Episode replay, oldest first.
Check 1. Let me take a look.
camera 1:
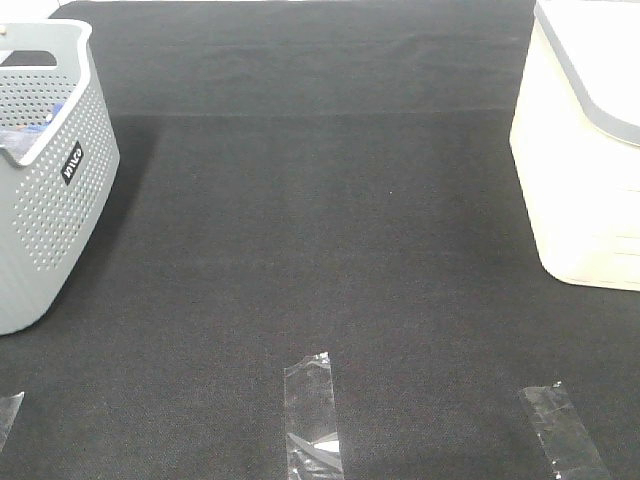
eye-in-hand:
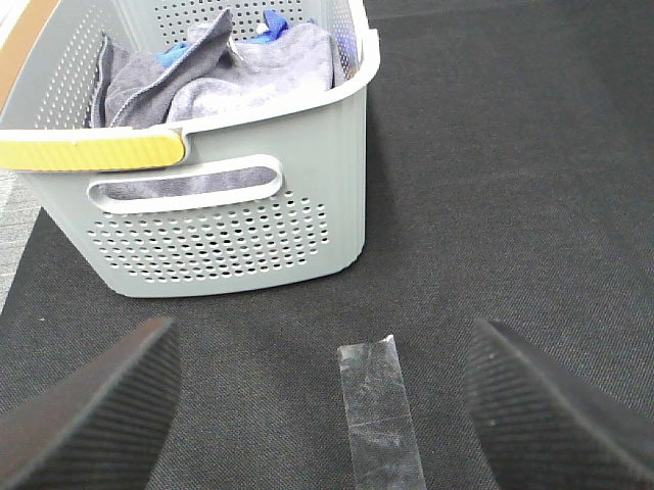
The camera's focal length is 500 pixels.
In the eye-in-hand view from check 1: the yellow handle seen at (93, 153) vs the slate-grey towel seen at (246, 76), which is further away Of the yellow handle seen at (93, 153) and the slate-grey towel seen at (246, 76), the one farther from the camera is the slate-grey towel.
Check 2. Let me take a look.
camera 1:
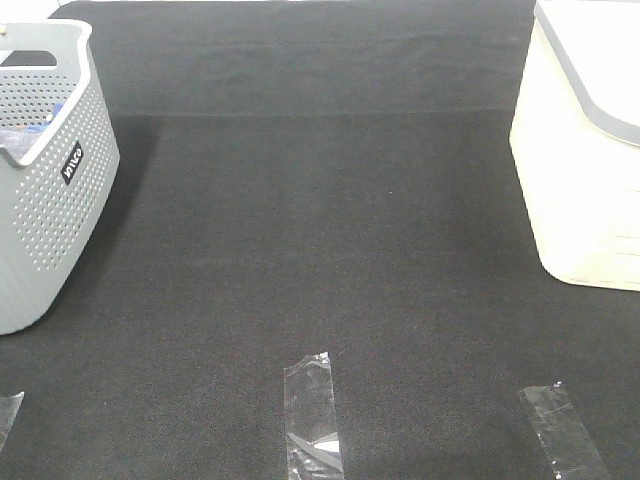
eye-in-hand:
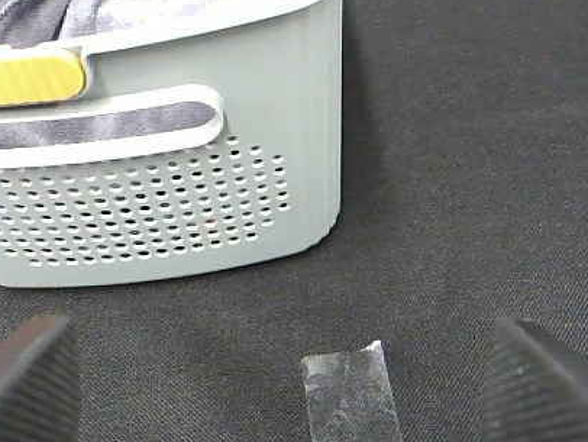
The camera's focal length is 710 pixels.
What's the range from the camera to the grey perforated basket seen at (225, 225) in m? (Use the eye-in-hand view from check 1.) The scene depth at the grey perforated basket seen at (225, 225) is 0.359 meters.
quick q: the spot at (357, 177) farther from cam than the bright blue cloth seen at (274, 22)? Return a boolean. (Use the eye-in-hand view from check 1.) False
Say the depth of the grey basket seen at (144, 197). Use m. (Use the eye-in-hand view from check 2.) The depth of the grey basket seen at (144, 197) is 0.366 meters.
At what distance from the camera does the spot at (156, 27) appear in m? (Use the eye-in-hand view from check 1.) The spot at (156, 27) appears at a camera distance of 0.604 meters.
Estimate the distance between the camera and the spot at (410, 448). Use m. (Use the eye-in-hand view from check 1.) The camera sees the spot at (410, 448) at a depth of 0.344 meters.
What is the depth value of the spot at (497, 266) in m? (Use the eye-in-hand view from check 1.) The spot at (497, 266) is at a depth of 0.432 meters.
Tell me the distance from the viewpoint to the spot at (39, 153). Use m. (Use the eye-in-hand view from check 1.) Along the camera's viewing axis, the spot at (39, 153) is 0.289 meters out.
